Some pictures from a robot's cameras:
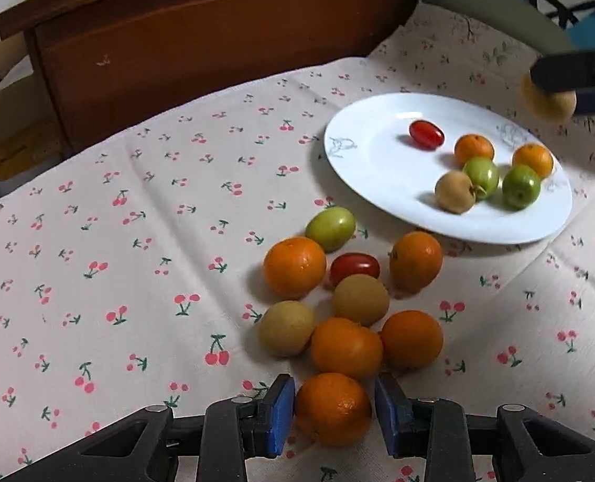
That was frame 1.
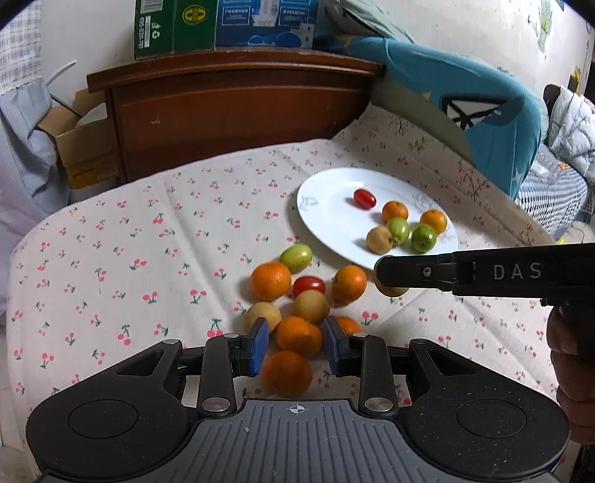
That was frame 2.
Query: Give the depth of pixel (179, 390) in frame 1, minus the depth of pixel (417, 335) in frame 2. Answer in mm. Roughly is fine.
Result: -41 mm
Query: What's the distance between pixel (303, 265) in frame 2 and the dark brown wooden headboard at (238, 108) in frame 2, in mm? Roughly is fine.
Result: Approximately 293 mm
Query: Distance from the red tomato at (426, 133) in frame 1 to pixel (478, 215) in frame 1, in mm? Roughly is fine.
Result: Approximately 91 mm
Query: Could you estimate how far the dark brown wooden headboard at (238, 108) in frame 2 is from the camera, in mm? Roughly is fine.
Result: Approximately 385 mm
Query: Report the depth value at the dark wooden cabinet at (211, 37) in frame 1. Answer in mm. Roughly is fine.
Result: Approximately 375 mm
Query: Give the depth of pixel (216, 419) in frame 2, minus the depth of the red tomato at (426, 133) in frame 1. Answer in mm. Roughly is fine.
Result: -247 mm
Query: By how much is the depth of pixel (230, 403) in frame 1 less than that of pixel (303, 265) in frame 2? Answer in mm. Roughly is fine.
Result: 153 mm
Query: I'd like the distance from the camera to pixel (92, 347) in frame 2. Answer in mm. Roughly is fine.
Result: Approximately 170 mm
